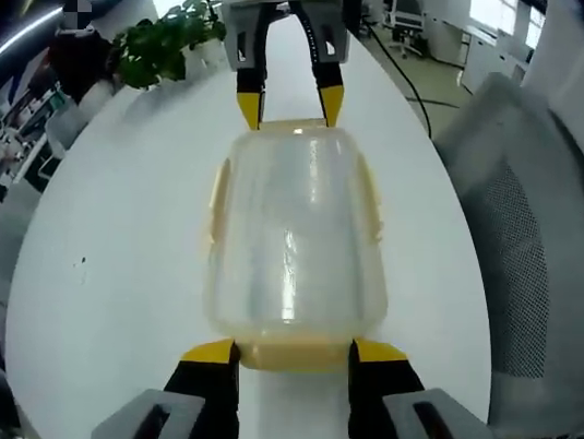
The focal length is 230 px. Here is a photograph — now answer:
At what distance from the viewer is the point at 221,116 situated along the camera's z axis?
40.9 centimetres

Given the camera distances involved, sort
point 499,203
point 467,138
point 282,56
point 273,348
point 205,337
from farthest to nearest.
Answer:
1. point 282,56
2. point 467,138
3. point 499,203
4. point 205,337
5. point 273,348

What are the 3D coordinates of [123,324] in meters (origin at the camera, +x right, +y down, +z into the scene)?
(-0.218, 0.129, 0.215)

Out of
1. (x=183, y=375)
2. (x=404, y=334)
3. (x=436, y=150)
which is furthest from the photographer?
(x=436, y=150)

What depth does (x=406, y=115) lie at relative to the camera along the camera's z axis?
0.349m

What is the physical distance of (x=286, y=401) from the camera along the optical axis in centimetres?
16.1

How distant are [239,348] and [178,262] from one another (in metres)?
0.179

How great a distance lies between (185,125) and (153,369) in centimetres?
43.8

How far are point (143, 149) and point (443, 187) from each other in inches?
21.80

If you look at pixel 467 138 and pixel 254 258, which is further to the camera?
pixel 467 138

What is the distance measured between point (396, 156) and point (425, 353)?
0.828 ft

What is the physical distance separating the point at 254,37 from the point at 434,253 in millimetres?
271

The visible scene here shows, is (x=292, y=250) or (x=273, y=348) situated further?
(x=292, y=250)

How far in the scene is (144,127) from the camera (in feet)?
1.540

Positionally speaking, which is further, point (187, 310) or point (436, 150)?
point (436, 150)

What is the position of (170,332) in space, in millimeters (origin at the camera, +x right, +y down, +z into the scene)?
(-135, 121, 207)

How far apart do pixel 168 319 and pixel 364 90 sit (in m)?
0.506

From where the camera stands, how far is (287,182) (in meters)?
0.241

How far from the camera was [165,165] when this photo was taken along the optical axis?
0.356m

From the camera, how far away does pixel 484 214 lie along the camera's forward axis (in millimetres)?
256

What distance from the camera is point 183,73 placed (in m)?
0.516

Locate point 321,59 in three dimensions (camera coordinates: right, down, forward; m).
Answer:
(0.021, -0.129, 0.152)

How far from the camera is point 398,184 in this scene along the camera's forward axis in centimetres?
26.9
